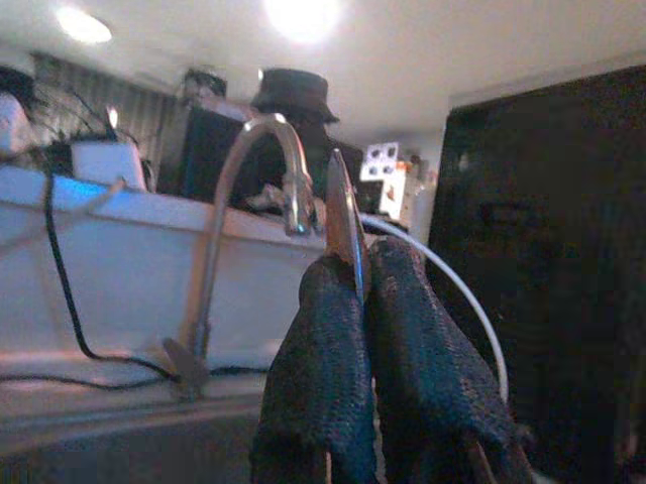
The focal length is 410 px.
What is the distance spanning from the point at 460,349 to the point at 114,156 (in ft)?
1.47

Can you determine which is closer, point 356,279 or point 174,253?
point 356,279

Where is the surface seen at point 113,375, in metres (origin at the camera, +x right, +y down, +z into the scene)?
(-0.254, 0.156, 0.476)

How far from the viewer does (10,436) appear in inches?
14.40

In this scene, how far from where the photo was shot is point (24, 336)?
17.47 inches

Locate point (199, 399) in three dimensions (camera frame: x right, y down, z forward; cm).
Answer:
(-15.5, 18.8, 48.5)

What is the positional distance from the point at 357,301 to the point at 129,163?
42.4 cm

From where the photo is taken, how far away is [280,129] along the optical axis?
38.7cm

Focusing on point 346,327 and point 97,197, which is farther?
point 97,197

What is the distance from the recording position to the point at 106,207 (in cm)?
43.1

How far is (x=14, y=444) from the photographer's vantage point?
1.190 feet

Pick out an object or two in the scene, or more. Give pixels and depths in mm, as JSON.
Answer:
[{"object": "faucet", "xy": [296, 196], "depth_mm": 350}]

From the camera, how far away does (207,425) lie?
18.60 inches

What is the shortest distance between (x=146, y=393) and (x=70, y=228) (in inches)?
8.06

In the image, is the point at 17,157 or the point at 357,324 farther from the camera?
the point at 17,157

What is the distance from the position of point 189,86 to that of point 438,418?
640 millimetres

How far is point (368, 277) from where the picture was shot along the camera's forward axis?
8.4cm

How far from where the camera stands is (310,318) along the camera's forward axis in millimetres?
69
